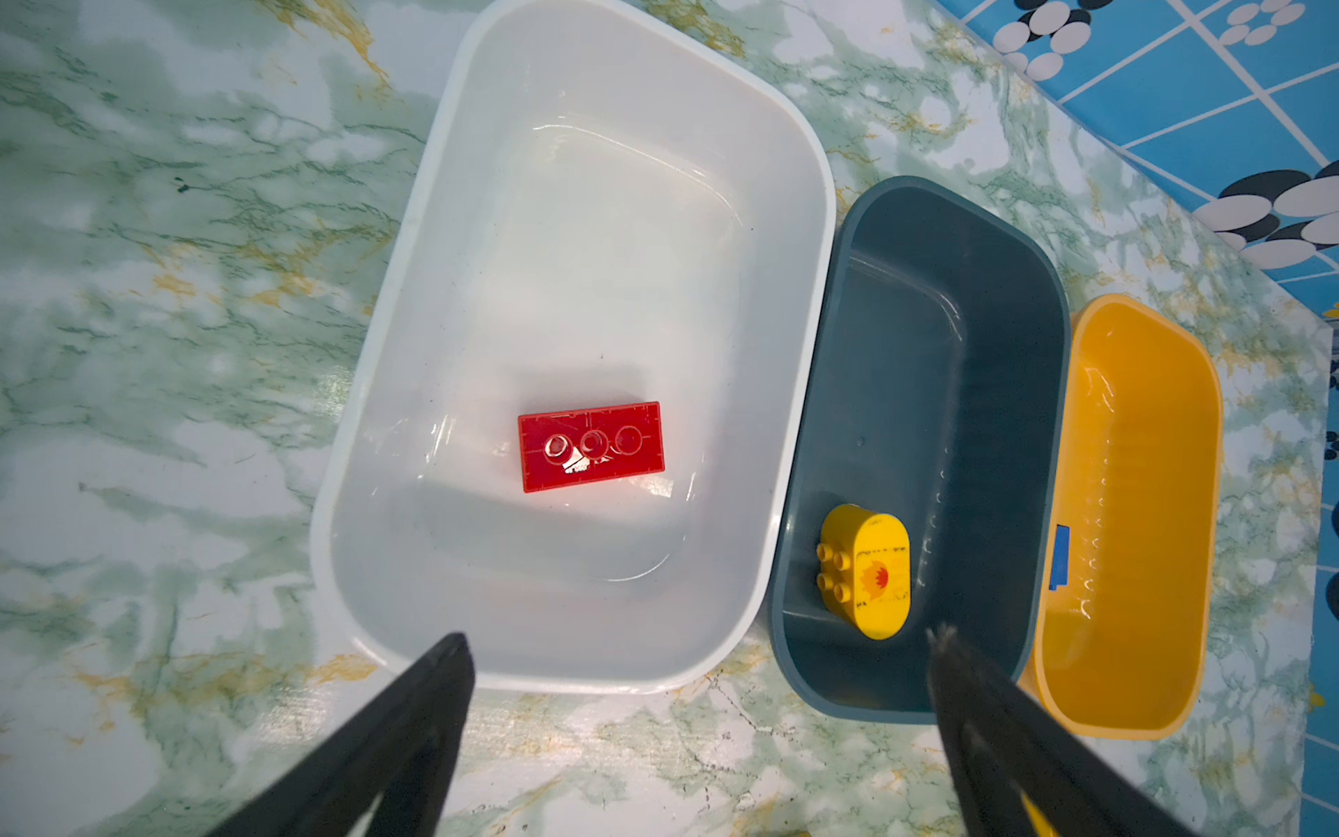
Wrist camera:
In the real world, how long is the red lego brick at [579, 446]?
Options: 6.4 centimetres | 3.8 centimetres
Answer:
6.4 centimetres
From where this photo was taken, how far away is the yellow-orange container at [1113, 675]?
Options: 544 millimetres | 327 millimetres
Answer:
327 millimetres
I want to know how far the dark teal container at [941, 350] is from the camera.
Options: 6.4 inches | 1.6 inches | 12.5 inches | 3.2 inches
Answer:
12.5 inches
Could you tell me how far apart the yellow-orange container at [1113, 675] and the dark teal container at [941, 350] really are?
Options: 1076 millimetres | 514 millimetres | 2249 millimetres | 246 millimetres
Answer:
246 millimetres
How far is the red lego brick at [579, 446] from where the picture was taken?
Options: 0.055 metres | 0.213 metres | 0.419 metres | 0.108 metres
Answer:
0.213 metres
